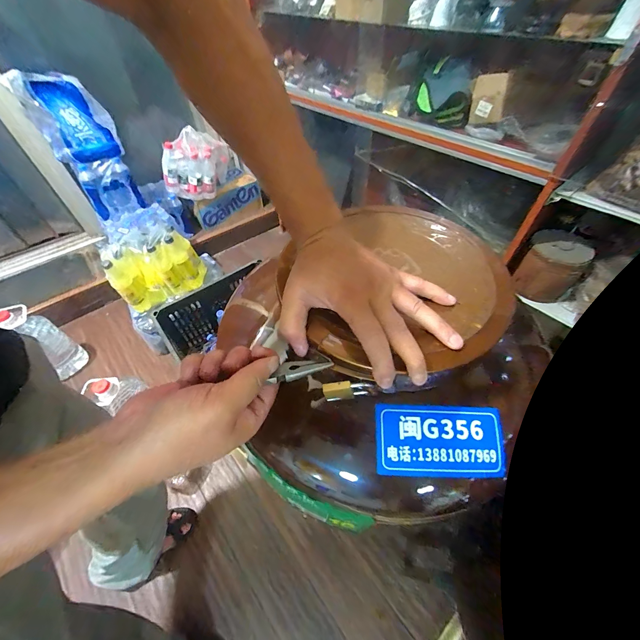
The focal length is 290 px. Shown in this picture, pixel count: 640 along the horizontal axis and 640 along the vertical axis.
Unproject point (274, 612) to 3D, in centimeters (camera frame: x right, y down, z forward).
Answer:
(-12.3, 79.2, 78.2)

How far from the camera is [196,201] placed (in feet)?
5.424

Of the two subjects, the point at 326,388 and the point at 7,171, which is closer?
the point at 326,388

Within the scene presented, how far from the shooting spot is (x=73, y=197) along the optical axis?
1469mm

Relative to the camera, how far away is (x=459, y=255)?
1.080 ft

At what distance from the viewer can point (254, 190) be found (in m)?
1.754

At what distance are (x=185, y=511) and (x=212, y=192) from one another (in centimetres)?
148.8

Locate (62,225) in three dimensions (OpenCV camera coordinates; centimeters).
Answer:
(-143.8, -52.6, 161.4)

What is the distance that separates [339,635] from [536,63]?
147.6 centimetres

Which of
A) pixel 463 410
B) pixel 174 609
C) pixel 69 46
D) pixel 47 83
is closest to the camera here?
pixel 463 410

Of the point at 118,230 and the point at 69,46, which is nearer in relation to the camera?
the point at 118,230

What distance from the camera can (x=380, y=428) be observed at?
0.886 ft

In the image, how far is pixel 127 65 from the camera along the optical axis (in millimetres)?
1590

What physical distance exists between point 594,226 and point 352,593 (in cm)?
124.4

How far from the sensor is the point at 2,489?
0.168m

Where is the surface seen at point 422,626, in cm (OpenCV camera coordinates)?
(27.0, 80.4, 75.6)

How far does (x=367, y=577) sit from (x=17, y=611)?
77.4 cm

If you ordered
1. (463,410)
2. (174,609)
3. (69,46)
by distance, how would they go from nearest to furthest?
(463,410)
(174,609)
(69,46)

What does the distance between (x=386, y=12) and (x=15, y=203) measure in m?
1.900

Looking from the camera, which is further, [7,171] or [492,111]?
[7,171]

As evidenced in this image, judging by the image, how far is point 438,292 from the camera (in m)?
0.274

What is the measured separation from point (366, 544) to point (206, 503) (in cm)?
52.0

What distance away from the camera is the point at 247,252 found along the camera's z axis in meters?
1.777
